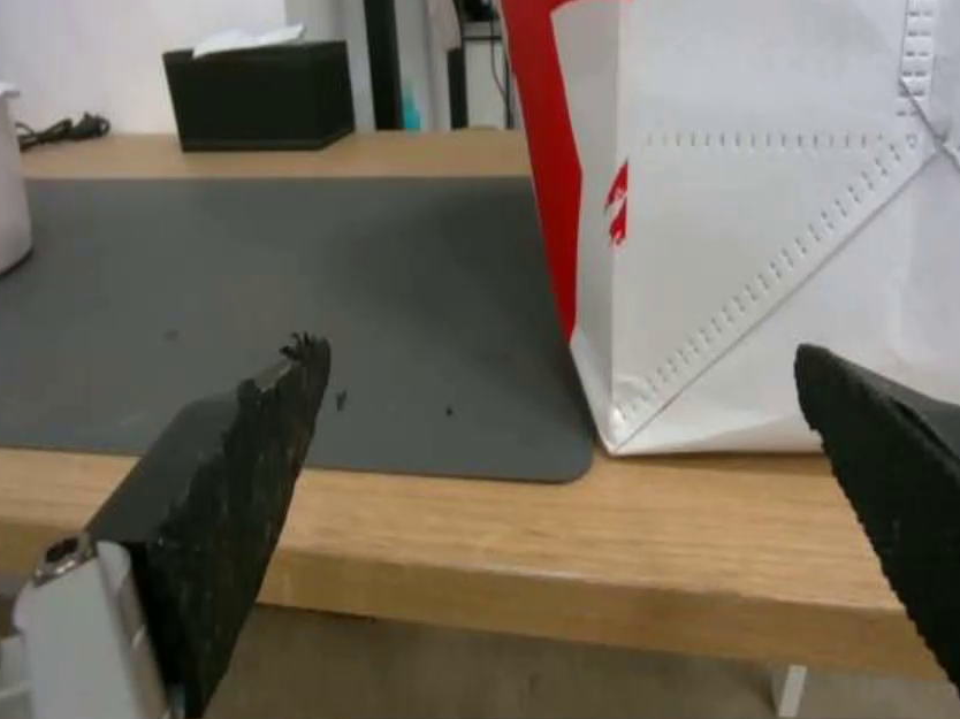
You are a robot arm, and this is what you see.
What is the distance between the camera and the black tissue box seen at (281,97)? 70.8 cm.
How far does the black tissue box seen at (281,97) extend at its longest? 22.7 cm.
